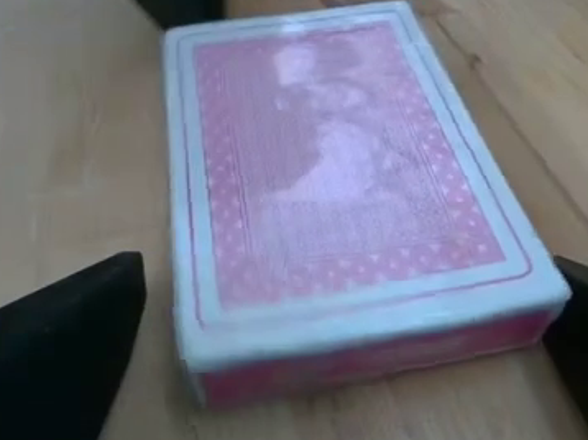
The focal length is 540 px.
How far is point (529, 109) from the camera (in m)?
0.14
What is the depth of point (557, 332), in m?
0.10
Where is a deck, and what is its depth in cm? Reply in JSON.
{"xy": [340, 199], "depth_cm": 10.0}
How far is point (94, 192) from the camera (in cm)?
12.6
